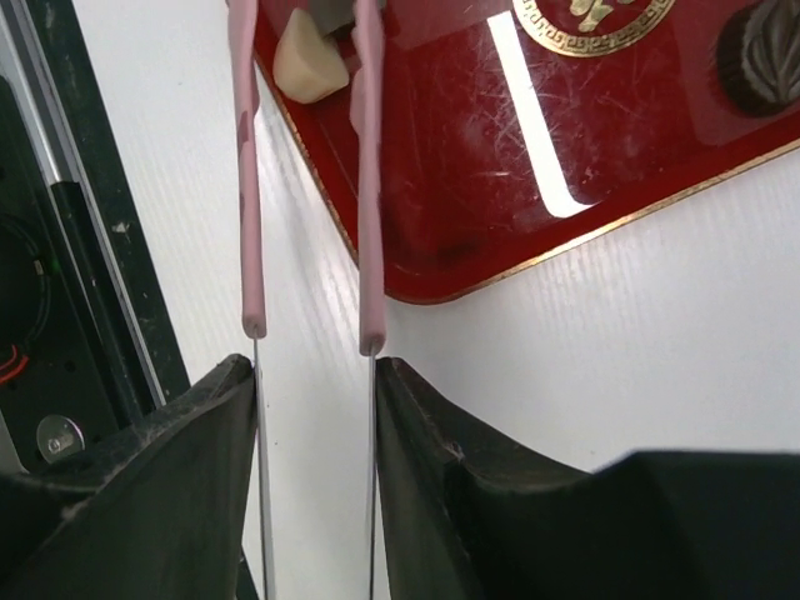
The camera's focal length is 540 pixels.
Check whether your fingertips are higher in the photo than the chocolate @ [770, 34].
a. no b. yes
a. no
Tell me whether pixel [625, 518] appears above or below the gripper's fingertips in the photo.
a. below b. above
a. below
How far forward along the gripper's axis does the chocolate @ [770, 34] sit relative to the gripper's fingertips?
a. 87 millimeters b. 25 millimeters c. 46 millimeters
a. 87 millimeters
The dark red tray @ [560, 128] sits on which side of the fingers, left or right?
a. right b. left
a. right
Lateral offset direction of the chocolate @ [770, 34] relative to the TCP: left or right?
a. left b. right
b. right
